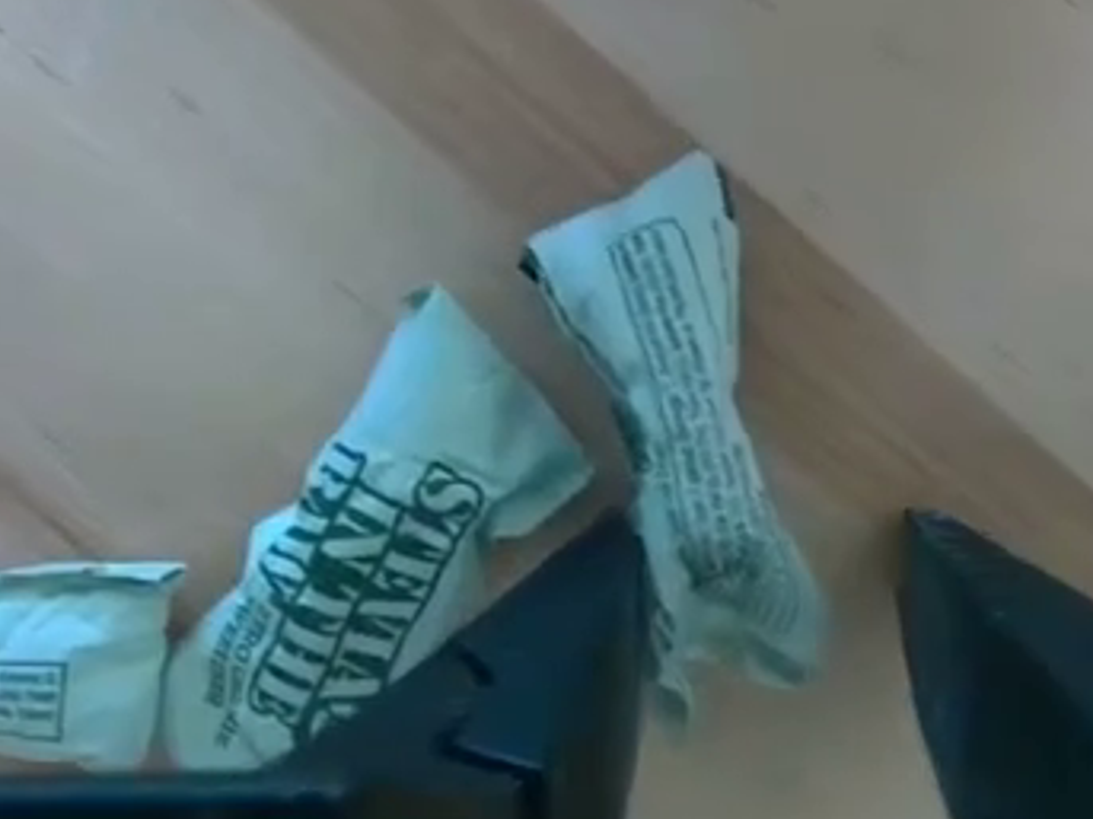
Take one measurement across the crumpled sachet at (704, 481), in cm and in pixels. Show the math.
Real span ≈ 5.1 cm
Edge pixels: (616, 199), (768, 683)
Span in the image = √((768 − 616)² + (683 − 199)²) = 507 px
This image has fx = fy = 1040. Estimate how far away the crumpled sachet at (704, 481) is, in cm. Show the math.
Distance = focal length × real span / span in the image = 1040 × 5.1 / 507 = 10.5 cm
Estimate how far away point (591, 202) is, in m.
0.107
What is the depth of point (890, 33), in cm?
10.6
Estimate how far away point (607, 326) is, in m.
0.096
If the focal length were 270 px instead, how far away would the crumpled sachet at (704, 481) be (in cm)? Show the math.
Distance = focal length × real span / span in the image = 270 × 5.1 / 507 = 2.7 cm
